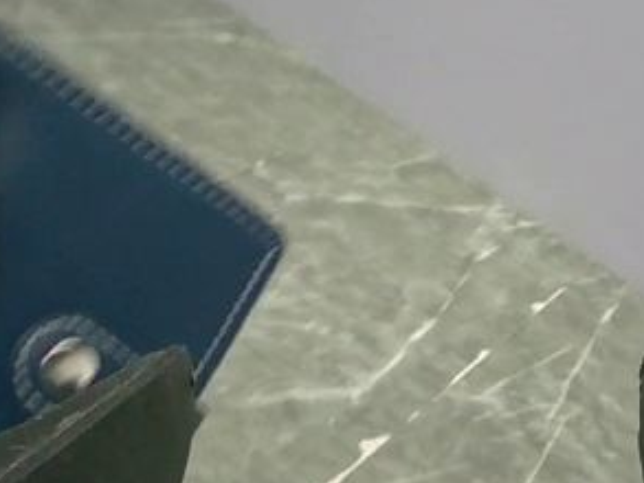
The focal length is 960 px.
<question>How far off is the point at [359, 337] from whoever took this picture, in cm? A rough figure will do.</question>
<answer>It's about 60 centimetres away.</answer>
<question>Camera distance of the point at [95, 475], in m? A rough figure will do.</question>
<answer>The point at [95, 475] sits about 0.12 metres away.</answer>
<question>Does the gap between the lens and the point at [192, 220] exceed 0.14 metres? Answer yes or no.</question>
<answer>Yes.</answer>
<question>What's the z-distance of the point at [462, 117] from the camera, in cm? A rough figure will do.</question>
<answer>It's roughly 77 centimetres from the lens.</answer>
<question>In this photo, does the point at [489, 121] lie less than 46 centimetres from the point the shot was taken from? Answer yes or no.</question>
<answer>No.</answer>
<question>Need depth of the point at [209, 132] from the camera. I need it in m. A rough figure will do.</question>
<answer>0.73 metres from the camera.</answer>
